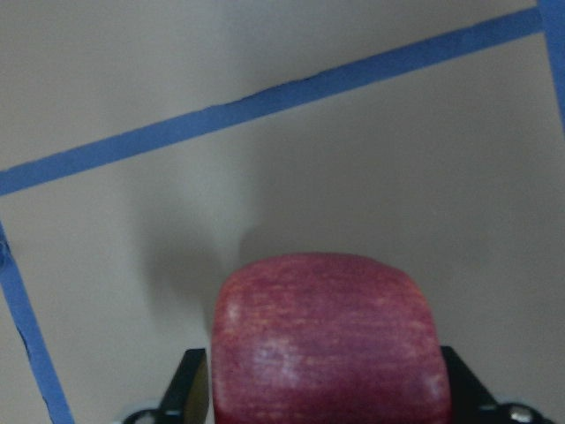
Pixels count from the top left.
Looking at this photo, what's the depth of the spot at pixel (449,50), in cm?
That's 15.6 cm.

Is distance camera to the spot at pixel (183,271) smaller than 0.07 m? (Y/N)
N

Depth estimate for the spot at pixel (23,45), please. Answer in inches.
It's about 6.3 in away.

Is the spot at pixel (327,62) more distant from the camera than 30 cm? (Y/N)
N

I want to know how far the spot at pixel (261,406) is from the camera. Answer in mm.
That's 124 mm.

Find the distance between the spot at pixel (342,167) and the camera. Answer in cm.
The depth is 16.1 cm.

